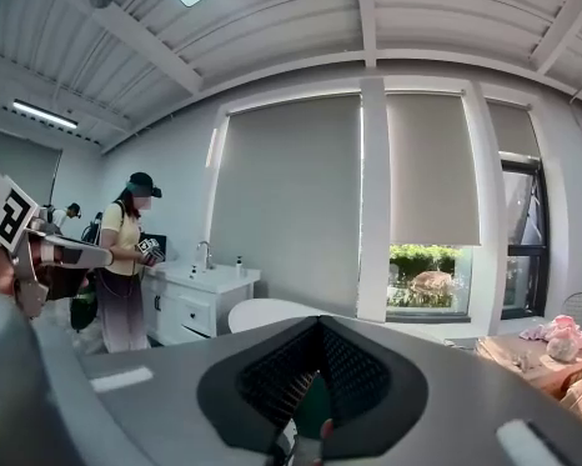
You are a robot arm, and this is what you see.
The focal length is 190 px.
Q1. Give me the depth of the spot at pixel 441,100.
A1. 1.15 metres.

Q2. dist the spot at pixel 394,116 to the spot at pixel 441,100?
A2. 0.52 metres.

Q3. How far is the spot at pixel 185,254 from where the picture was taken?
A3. 1.93 metres.

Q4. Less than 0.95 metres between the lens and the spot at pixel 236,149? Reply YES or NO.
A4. NO.

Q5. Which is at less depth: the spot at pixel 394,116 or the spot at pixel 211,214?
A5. The spot at pixel 394,116.

